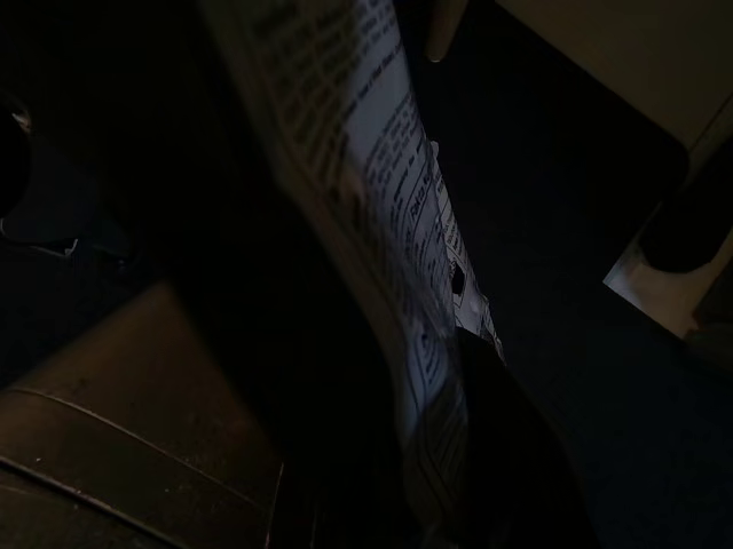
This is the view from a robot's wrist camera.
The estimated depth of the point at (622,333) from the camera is 61.6 cm.
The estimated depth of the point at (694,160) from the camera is 62.7 cm.
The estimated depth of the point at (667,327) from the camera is 61.1 cm.
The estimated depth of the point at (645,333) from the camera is 61.3 cm.
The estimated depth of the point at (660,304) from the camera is 61.1 cm.
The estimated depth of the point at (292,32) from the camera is 4.2 cm.
